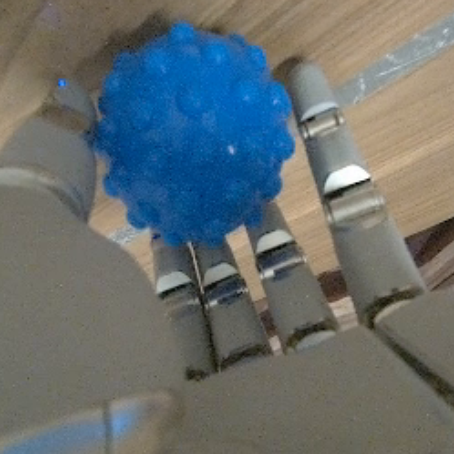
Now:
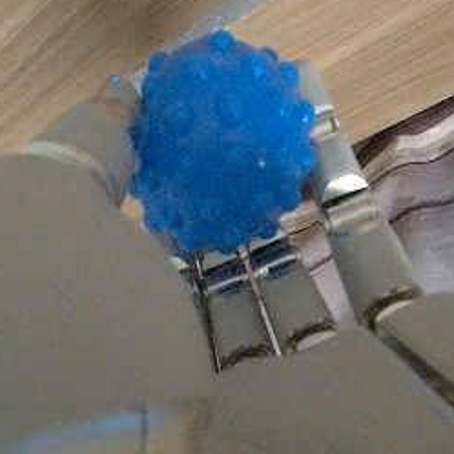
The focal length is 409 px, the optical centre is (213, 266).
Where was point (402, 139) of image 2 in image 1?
out of view
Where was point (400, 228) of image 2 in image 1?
out of view
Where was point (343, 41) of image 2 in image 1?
[428, 139]
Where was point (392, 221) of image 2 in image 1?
out of view
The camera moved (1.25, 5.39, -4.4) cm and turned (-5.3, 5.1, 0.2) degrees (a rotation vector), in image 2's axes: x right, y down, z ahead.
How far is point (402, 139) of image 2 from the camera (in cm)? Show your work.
Match in image 1: out of view, so can't triangulate
Depth ≈ 45.3 cm
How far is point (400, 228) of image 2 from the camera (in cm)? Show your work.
Match in image 1: out of view, so can't triangulate
Depth ≈ 41.9 cm
